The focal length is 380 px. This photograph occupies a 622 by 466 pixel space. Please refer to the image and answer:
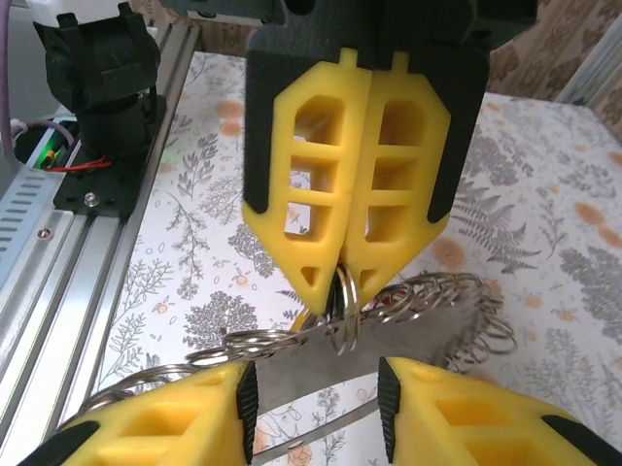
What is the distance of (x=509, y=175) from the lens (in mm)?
523

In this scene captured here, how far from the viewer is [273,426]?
0.28 m

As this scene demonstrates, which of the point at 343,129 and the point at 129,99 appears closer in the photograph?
the point at 343,129

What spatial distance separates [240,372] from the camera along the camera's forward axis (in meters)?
0.08

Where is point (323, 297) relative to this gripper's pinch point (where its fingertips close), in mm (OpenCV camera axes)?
(1, -19, 6)

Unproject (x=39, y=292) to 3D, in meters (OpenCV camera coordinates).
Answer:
(-0.227, 0.050, 0.311)

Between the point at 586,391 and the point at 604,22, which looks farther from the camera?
the point at 604,22

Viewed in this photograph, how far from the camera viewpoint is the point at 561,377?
34.4cm

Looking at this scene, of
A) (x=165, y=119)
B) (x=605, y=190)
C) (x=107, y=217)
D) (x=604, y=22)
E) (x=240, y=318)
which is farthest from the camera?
(x=604, y=22)

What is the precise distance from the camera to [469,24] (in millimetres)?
77

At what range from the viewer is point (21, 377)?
0.889 feet

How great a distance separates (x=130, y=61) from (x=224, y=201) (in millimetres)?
154

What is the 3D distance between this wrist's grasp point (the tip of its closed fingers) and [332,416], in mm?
225

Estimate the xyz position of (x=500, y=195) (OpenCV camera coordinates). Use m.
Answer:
(0.242, -0.048, 0.490)

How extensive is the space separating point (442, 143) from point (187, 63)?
564mm

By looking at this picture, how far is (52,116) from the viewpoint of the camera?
44.1cm

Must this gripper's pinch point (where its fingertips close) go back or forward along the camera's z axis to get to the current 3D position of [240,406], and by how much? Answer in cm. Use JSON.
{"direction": "back", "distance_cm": 1.9}

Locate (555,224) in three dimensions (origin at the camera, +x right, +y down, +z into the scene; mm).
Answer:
(305, -10, 475)

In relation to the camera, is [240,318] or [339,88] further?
[240,318]

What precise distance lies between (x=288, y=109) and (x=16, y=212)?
15.34 inches

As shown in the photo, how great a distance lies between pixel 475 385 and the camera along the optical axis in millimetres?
73

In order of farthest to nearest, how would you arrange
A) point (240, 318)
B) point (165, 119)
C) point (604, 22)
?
point (604, 22), point (165, 119), point (240, 318)

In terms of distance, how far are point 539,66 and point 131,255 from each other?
780 millimetres

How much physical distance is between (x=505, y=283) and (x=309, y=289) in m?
0.37

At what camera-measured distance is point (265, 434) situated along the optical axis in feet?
0.90

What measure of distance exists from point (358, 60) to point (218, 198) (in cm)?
34.9

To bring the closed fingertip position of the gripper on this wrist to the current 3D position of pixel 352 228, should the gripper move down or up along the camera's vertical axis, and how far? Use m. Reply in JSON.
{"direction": "up", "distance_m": 0.037}
